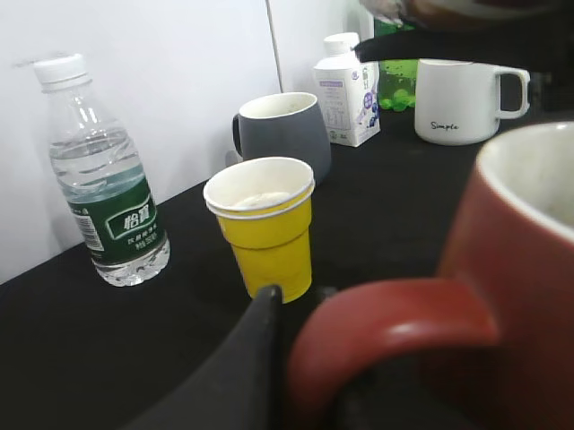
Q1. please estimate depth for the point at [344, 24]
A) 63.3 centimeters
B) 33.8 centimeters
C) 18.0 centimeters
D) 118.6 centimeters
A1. A)

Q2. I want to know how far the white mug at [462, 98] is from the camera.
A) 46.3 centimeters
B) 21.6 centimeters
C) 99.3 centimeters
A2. A)

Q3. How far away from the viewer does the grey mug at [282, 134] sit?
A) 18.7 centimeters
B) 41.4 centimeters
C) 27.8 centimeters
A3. B)

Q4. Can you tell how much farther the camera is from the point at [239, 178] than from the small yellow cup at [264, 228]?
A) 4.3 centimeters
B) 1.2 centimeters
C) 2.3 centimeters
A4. A)

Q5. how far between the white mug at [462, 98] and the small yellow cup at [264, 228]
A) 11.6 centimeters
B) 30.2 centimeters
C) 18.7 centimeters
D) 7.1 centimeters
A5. B)

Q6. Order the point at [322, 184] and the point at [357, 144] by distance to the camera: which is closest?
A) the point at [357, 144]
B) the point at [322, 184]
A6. B)

